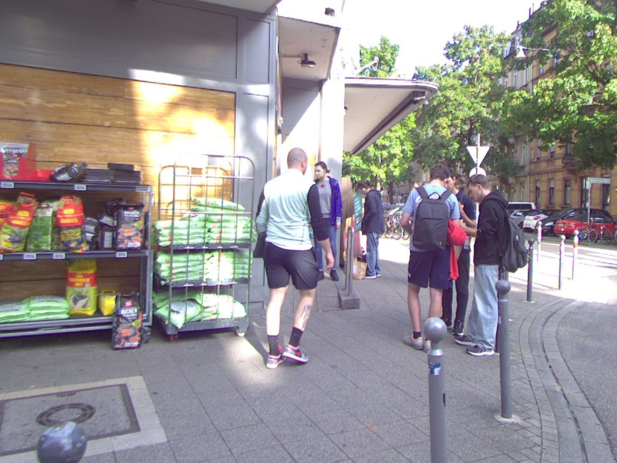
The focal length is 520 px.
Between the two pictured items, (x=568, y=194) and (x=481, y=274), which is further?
(x=568, y=194)

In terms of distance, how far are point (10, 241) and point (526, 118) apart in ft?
86.3

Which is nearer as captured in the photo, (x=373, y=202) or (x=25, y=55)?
(x=25, y=55)

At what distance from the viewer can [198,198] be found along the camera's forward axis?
4.99 metres

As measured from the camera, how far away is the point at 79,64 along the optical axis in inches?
200

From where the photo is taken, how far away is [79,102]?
16.8ft

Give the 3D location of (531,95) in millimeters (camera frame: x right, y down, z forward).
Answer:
(10824, -6376, 24612)

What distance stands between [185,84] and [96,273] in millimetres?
2101

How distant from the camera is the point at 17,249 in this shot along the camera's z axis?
4.46 m

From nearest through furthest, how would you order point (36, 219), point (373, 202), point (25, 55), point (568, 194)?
1. point (36, 219)
2. point (25, 55)
3. point (373, 202)
4. point (568, 194)

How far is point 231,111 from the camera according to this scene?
5.81 m

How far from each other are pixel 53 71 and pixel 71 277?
192 cm

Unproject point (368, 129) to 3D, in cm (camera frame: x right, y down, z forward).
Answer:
(186, -306, 1593)

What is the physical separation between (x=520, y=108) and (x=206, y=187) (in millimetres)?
22546

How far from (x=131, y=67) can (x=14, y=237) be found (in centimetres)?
199

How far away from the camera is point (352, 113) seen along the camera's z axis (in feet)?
42.8

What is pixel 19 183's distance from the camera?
4413 millimetres

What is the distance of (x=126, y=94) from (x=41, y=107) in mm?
793

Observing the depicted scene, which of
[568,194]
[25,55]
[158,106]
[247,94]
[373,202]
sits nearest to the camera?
[25,55]

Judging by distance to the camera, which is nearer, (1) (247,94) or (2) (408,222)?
(2) (408,222)

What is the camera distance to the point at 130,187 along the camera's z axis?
4.81 meters

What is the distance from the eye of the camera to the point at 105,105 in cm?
523

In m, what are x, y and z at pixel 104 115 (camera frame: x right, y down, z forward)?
(-2.05, -1.13, 5.25)
